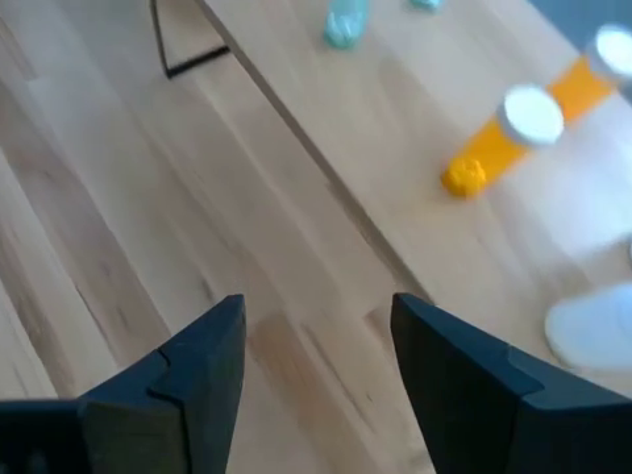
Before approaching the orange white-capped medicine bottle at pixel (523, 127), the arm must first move 8.9 centimeters to the right and 3.7 centimeters up.
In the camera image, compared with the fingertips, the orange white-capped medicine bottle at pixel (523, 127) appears higher.
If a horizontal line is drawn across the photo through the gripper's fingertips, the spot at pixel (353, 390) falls below it.
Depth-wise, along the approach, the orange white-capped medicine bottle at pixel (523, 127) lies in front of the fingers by 8.6 centimeters.
